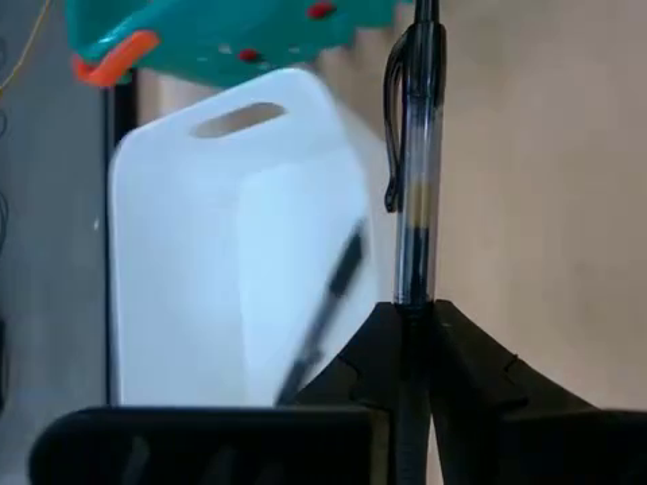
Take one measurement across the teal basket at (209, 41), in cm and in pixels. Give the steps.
True size ≈ 14.7 cm
Opposite edges: (70, 43), (348, 43)
Apparent size = 348 − 70 = 278 px
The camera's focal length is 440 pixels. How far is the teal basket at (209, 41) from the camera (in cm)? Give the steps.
Depth = focal length × true size ÷ apparent size = 440 × 14.7 ÷ 278 = 23.3 cm
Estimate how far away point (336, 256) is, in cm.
25.4
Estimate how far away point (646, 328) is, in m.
0.182
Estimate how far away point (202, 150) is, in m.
0.243
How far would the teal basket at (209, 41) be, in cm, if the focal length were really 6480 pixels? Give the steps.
Depth = focal length × true size ÷ apparent size = 6480 × 14.7 ÷ 278 = 342.6 cm
